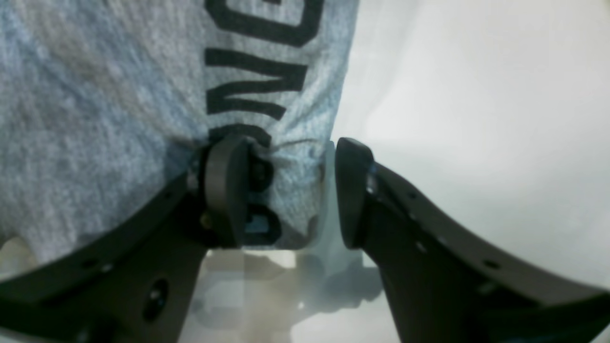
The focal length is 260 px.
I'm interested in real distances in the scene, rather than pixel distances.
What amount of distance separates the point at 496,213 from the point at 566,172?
35 mm

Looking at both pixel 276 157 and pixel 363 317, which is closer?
pixel 276 157

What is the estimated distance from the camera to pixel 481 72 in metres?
0.104

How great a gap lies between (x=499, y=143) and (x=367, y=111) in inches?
2.36

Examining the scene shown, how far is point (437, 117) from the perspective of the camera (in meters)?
0.108

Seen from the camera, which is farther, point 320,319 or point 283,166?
point 320,319

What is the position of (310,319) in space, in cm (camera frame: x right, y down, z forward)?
(0.2, 7.6, 13.5)

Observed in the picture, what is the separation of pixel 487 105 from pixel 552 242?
8.1cm

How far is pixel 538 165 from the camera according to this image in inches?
4.56

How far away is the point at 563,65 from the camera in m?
0.105

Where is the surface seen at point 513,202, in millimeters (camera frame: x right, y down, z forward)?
(96, 14, 120)

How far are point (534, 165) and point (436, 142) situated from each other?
0.158 ft

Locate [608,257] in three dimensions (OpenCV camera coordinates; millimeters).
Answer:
(157, 45, 132)

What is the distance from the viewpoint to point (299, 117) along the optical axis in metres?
0.095

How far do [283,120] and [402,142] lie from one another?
0.052 metres

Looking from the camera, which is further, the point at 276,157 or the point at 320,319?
the point at 320,319

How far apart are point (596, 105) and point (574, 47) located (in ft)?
0.093

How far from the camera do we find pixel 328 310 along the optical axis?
0.134m

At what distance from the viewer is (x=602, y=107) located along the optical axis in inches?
4.36

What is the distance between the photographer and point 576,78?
107 millimetres

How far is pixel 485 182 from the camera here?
117 mm
